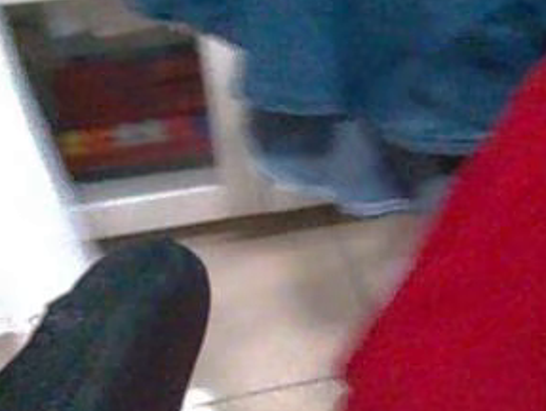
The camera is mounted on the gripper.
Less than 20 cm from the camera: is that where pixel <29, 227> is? No.
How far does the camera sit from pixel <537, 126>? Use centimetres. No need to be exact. About 33 cm.
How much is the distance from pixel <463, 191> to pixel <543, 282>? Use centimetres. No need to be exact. About 6 cm.
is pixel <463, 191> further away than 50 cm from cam No.
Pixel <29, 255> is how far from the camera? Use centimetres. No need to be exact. About 36 cm.
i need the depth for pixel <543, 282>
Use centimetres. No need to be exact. About 34 cm.
